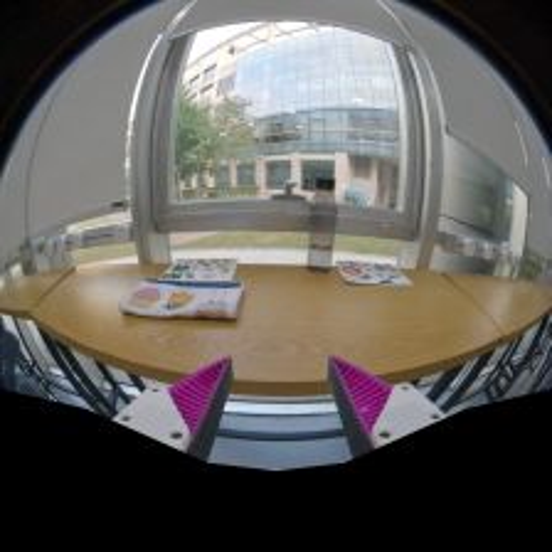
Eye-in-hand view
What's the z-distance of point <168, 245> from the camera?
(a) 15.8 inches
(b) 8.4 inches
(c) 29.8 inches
c
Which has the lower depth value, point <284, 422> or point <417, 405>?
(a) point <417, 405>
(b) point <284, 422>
a
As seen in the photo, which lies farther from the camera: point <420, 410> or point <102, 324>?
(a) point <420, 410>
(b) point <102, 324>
b
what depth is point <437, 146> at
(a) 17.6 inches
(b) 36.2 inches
a
